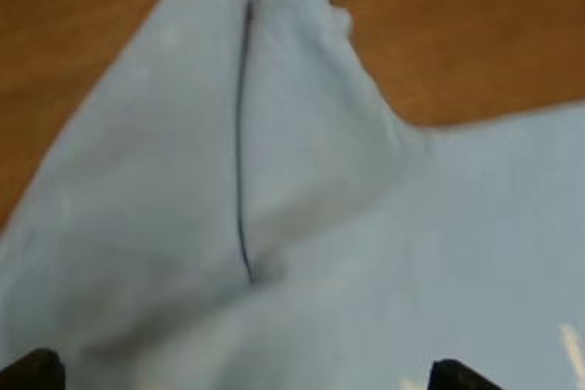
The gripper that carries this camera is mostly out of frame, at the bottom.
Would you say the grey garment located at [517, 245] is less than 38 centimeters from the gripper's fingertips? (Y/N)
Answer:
Y
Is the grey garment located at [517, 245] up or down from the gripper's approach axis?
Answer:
down
